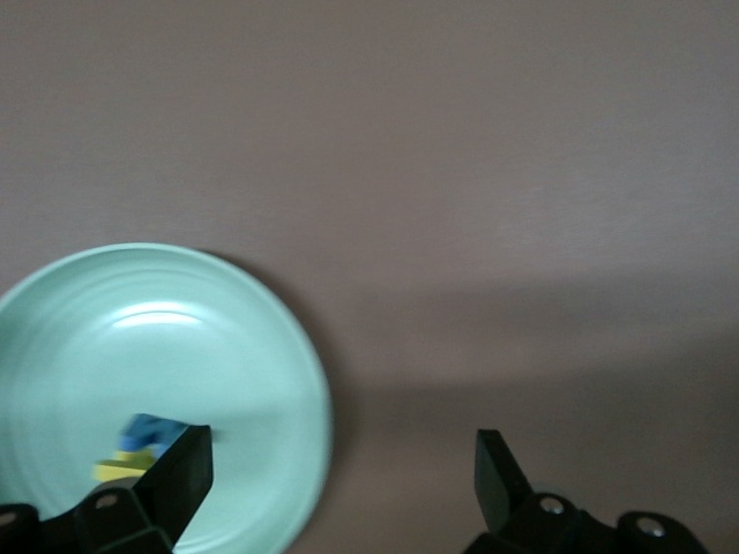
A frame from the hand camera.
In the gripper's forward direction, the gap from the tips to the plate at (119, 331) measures 96mm.
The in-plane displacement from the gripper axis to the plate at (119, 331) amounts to 137mm to the left and 25mm up.
